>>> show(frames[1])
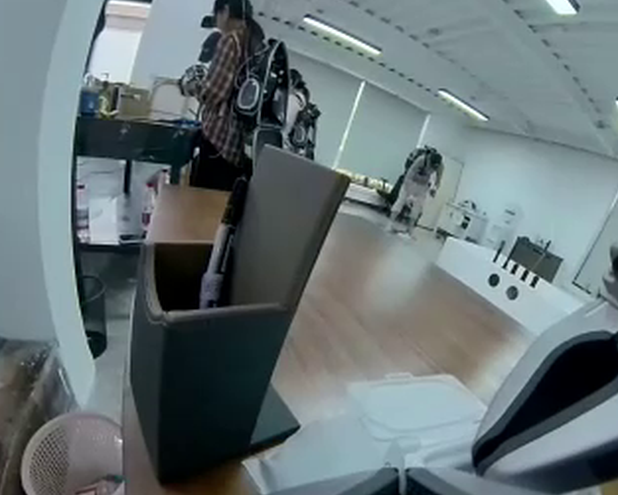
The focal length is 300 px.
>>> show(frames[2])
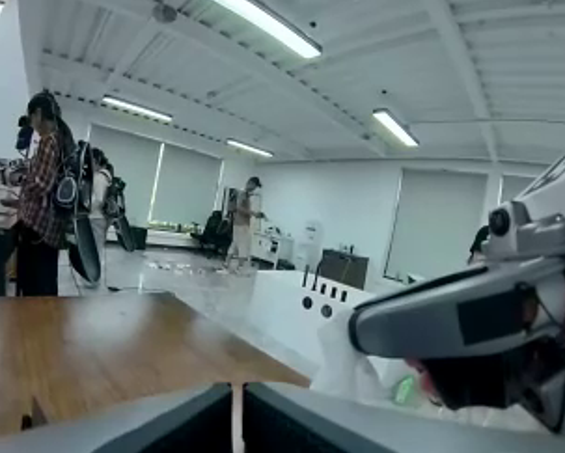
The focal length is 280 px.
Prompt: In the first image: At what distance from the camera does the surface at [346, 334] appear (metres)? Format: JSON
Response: {"value_m": 0.30}

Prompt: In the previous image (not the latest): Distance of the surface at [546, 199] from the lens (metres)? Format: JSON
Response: {"value_m": 3.82}

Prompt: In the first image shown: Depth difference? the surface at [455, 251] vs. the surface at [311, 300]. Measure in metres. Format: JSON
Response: {"value_m": 1.99}

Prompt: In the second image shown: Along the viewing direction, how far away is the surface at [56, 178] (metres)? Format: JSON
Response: {"value_m": 1.21}

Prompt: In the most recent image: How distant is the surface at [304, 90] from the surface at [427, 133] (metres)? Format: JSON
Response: {"value_m": 1.94}

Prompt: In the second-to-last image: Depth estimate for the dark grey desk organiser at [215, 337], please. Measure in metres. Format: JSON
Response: {"value_m": 0.12}

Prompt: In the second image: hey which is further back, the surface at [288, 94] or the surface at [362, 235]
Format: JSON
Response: {"value": "surface at [362, 235]"}

